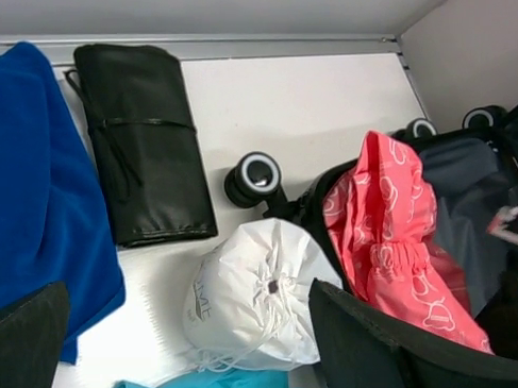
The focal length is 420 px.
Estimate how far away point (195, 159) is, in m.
0.472
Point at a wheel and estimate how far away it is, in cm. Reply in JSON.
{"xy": [252, 180], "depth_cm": 47.3}
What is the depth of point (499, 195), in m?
0.622
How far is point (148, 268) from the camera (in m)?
0.440
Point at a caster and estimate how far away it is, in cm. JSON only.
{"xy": [482, 116], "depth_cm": 69.4}
